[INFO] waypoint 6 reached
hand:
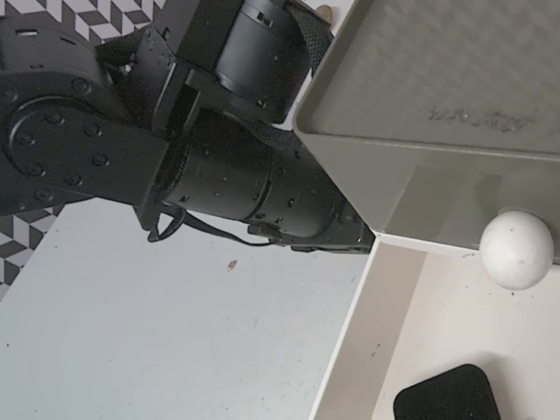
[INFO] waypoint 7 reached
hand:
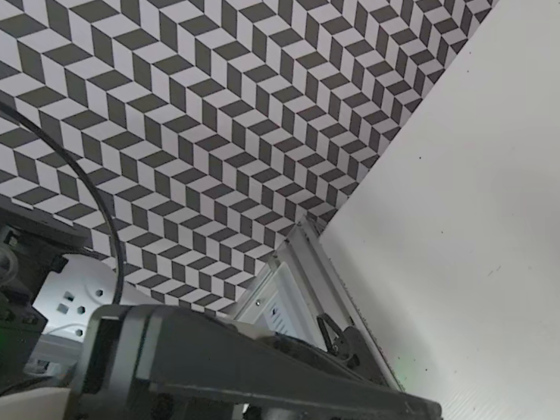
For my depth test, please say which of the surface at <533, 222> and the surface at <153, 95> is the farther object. the surface at <153, 95>
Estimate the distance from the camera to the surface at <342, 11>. 60.0 cm
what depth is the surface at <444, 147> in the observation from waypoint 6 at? 16.8 cm
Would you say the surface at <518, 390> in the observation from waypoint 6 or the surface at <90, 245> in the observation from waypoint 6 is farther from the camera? the surface at <90, 245> in the observation from waypoint 6
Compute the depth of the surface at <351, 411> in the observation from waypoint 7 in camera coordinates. 13.7 cm
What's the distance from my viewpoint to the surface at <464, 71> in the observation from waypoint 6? 19.3 cm
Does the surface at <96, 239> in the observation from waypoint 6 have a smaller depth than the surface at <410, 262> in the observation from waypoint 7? nope
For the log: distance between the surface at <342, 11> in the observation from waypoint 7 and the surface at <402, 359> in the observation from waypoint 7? 37.2 cm
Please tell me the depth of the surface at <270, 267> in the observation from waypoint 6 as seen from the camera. 49.2 cm
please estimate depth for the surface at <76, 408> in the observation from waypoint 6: 53.6 cm
